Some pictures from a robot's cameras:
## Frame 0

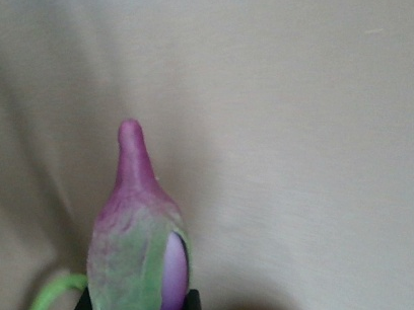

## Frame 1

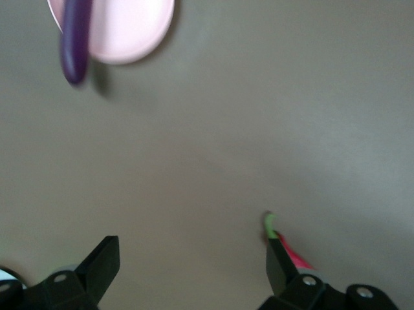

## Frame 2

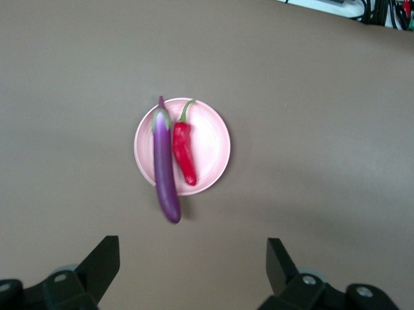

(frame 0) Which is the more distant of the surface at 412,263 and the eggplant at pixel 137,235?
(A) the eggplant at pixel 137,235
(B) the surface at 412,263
B
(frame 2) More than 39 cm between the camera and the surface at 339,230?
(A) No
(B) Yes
B
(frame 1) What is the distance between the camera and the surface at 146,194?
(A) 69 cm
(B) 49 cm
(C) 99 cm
B
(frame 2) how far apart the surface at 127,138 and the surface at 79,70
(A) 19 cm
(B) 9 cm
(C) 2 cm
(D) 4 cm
A
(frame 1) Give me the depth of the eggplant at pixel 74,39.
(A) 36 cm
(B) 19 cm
A
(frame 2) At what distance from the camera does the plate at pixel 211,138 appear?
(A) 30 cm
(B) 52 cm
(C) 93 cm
B
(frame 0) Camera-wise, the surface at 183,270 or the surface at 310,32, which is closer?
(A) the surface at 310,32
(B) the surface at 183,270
B
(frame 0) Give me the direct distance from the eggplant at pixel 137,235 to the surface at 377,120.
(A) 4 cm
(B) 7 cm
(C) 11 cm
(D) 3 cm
C
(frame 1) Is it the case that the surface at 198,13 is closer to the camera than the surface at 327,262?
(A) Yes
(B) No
A
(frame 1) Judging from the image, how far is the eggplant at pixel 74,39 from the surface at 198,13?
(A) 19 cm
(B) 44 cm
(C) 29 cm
A
